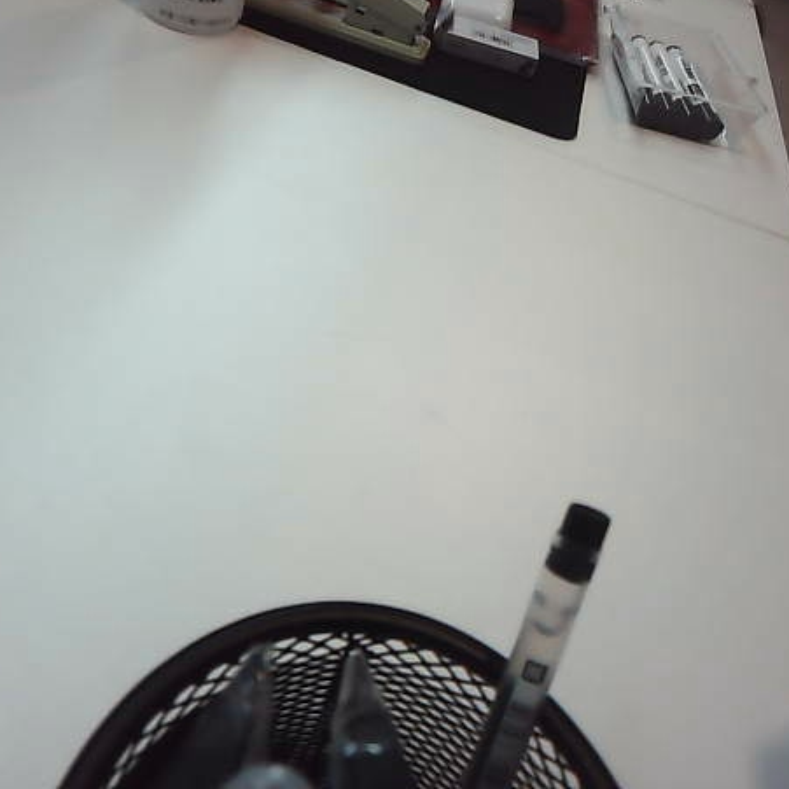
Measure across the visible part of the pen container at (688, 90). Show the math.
True size: about 13.2 cm
Edges: (612, 57), (765, 108)
Size in the image = sqrt((765 - 612)^2 + (108 - 57)^2) = 161 px
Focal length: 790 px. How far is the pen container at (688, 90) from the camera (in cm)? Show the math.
Distance from the camera = focal length * true size / size in the image = 790 * 13.2 / 161 = 64.8 cm
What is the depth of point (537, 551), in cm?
28.0
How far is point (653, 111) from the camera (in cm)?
57.0
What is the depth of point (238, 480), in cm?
27.0
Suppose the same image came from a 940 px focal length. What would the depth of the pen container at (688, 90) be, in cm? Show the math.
Distance from the camera = focal length * true size / size in the image = 940 * 13.2 / 161 = 77.1 cm
